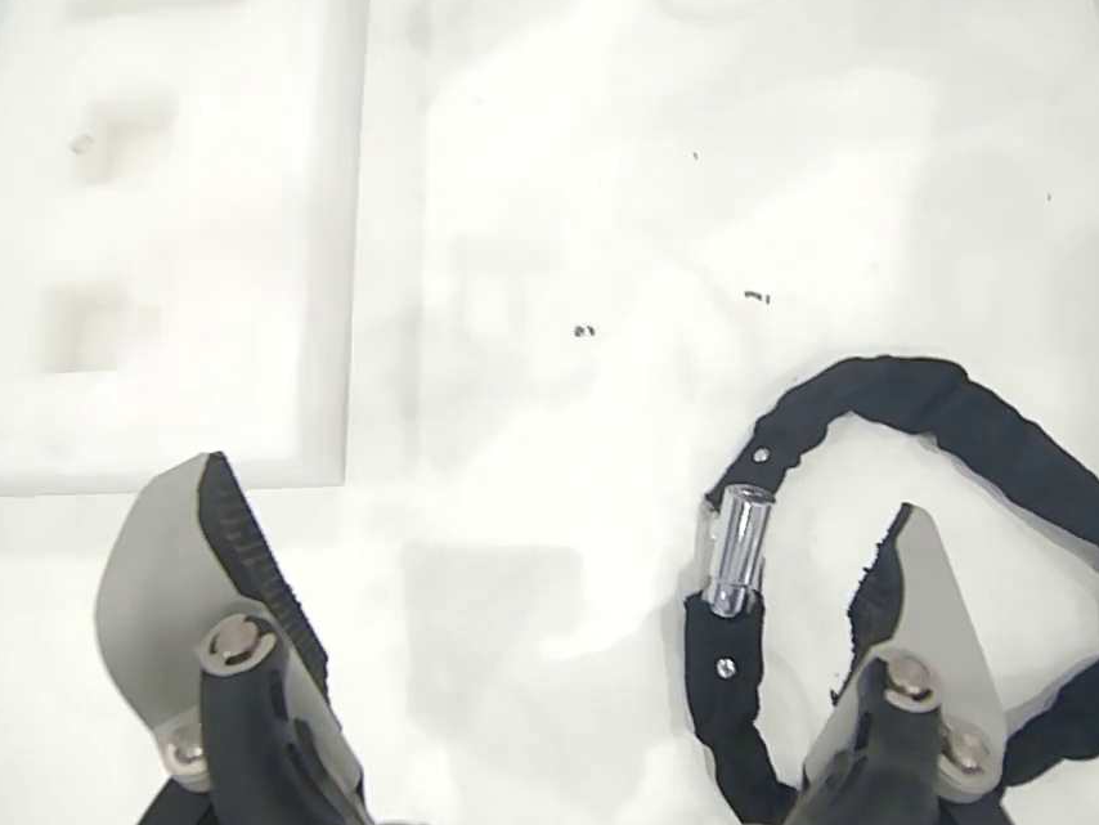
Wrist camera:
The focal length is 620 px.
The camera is 0.26 m above the table.
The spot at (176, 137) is 0.03 m above the table.
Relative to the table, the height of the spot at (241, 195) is 0.03 m.
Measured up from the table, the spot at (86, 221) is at 0.03 m.
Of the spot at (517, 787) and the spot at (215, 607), the spot at (517, 787) is lower.
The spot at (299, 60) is 0.04 m above the table.
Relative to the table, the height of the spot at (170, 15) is 0.03 m.
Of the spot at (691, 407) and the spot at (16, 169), the spot at (691, 407) is lower.
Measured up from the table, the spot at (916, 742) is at 0.18 m.
